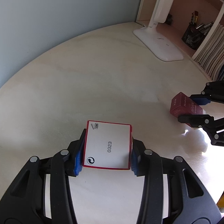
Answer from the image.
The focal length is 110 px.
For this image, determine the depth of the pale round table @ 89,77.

Approximately 175 mm.

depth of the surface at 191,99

Approximately 133 mm.

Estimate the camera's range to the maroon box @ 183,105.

Approximately 123 mm.

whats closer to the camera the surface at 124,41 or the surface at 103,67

The surface at 103,67.

